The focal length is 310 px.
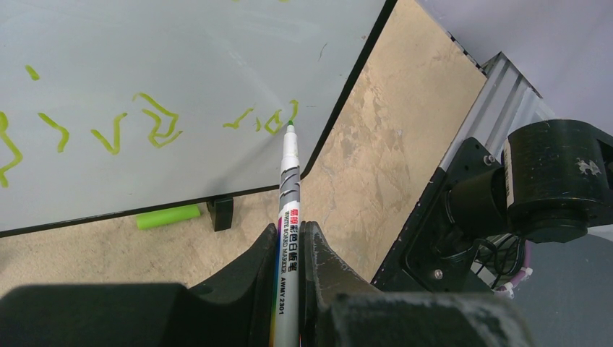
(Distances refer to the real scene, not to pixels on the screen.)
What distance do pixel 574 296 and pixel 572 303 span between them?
0.46 inches

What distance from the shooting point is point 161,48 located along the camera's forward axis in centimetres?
11.4

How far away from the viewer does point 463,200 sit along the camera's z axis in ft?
1.015

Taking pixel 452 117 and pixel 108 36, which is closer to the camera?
pixel 108 36

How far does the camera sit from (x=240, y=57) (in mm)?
131

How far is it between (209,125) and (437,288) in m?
0.258

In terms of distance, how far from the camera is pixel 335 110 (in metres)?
0.186

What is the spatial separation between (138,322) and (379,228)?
28.4 centimetres

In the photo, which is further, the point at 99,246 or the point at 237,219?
the point at 237,219

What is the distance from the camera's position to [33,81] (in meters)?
0.107

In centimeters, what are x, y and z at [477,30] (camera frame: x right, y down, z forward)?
(25.8, -22.7, 47.9)

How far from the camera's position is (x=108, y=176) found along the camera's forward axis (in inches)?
6.31

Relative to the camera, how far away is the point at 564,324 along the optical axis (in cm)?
35.6

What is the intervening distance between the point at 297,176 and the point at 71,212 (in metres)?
0.133

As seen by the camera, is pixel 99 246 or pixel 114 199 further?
pixel 99 246

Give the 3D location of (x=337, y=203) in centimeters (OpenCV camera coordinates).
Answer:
(2.5, 2.6, 29.0)

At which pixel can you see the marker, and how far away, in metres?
(289, 181), 0.150 metres

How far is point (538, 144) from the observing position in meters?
0.235
